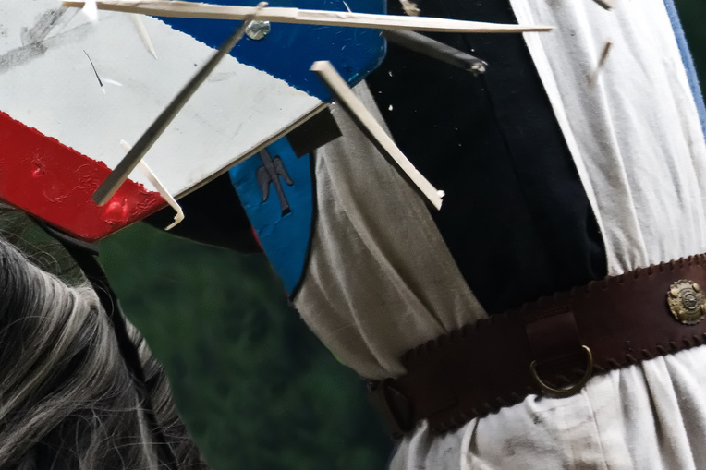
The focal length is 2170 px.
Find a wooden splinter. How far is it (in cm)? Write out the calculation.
Pixel: (304, 18)
Edge pixels: (61, 1), (551, 30)
Size in pixels = sqrt((551 - 61)^2 + (30 - 1)^2) = 491 px
Actual size: about 37.6 cm
Distance = focal length * actual size / size in pixels = 2170 * 37.6 / 491 = 166.2 cm
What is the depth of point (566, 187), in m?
1.94
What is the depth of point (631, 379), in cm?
192.8
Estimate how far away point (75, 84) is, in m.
1.77
